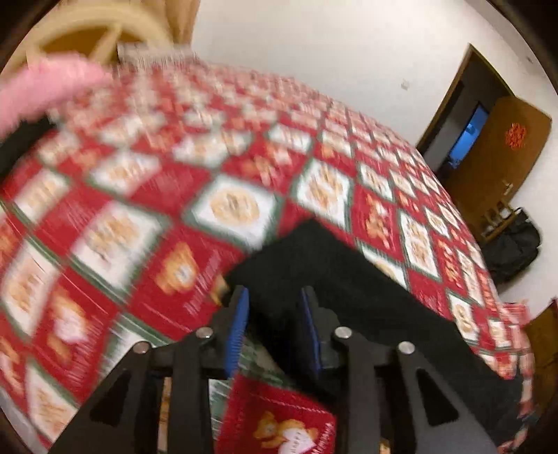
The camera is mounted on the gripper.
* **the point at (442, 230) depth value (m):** 0.384
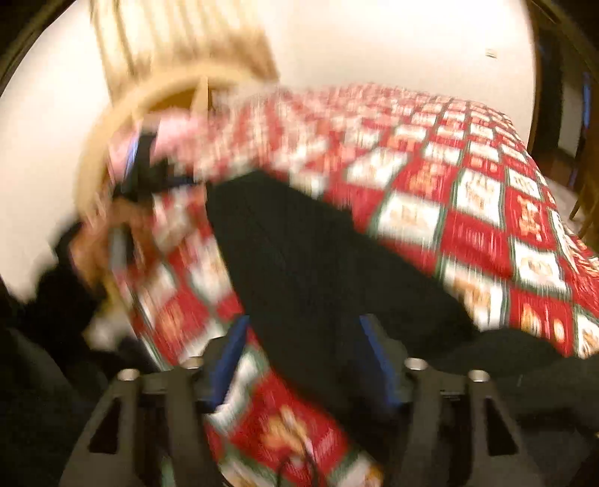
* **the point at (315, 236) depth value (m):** 0.271
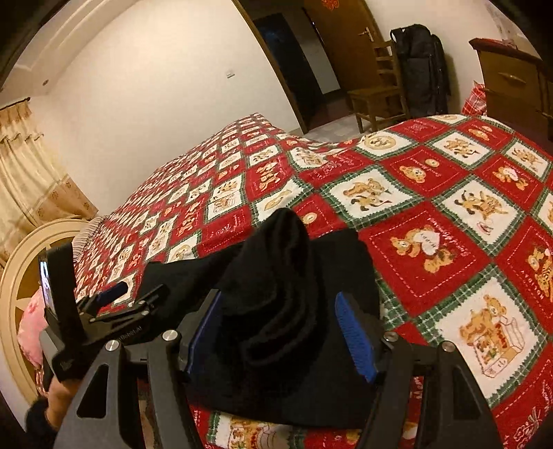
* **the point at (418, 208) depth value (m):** 0.183
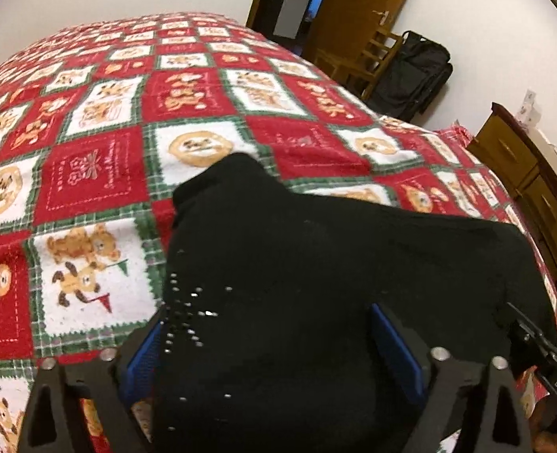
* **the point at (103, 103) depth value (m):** 0.197
